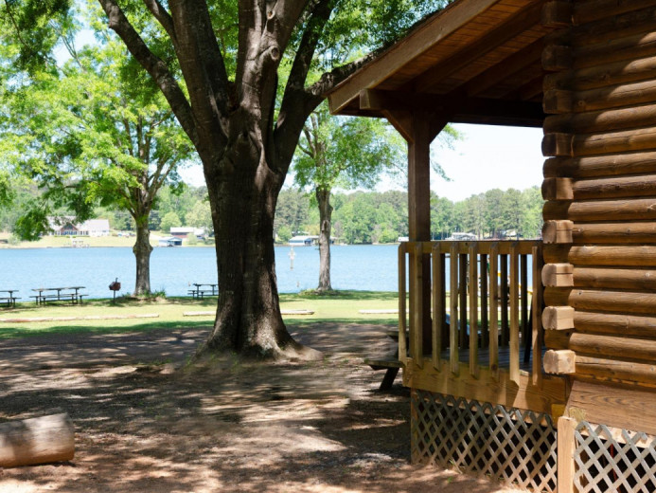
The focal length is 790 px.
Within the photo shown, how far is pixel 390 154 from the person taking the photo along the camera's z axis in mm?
38262

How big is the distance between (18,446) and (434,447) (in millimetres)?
4273

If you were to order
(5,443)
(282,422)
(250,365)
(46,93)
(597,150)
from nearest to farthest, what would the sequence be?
(597,150)
(5,443)
(282,422)
(250,365)
(46,93)

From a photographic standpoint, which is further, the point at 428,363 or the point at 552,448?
the point at 428,363

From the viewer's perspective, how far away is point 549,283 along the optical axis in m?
6.80

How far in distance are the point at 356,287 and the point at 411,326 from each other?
6571 cm

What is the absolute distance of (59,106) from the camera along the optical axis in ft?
106

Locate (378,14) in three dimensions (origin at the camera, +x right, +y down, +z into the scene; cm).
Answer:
(109, -504, 1717)

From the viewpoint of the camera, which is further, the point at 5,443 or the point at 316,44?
the point at 316,44

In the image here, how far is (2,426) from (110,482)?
4.22 feet

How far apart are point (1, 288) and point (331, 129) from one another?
178ft

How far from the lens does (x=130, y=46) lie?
633 inches

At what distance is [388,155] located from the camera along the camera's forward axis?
38.2m

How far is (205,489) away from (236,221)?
829 cm

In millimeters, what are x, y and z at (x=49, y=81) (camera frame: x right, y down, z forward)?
(-11421, -6779, 32420)

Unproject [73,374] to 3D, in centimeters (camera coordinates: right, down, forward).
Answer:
(-481, 241, 1492)

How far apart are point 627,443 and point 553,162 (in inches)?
95.1

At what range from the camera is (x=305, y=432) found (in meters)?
9.85

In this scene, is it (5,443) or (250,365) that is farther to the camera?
(250,365)

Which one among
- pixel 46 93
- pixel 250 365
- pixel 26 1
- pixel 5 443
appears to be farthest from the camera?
pixel 46 93

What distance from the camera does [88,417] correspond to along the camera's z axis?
11.1 meters

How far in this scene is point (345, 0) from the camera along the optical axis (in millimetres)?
16904

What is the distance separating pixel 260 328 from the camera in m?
15.3
